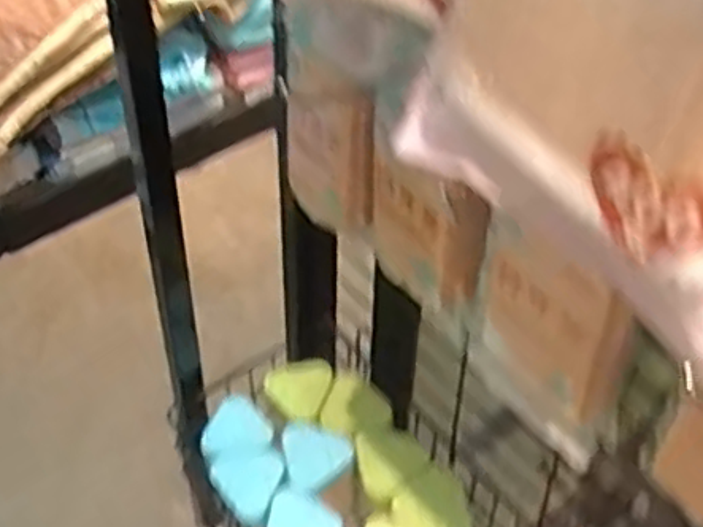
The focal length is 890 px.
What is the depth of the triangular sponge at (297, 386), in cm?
67.6
